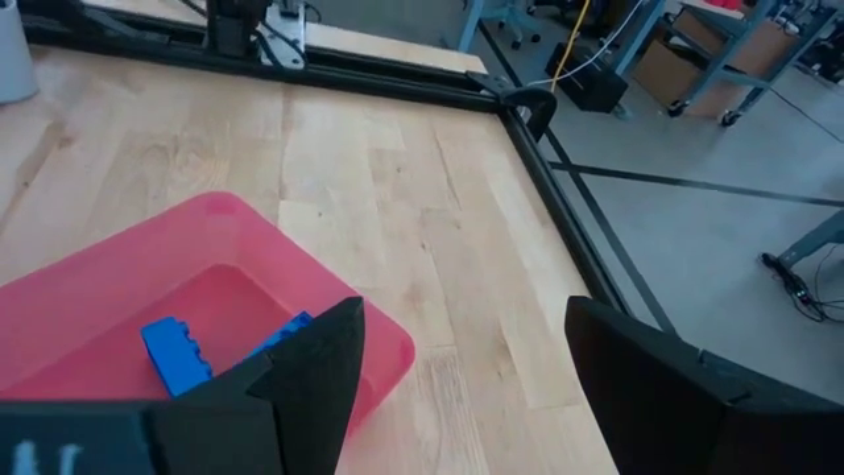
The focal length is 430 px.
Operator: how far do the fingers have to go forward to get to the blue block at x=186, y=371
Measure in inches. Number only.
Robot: 4.1
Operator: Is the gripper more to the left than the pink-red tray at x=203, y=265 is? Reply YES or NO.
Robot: NO.
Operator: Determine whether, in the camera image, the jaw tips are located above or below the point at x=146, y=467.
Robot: Above.
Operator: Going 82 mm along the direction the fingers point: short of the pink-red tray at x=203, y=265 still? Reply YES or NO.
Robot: YES.
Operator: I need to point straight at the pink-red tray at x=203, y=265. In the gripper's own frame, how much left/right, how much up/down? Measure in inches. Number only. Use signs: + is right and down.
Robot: [-7.0, 2.9]
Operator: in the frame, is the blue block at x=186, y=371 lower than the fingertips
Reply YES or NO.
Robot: YES.
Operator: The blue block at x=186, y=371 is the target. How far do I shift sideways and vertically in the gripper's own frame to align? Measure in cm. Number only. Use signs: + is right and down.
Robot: [-14.6, 9.9]
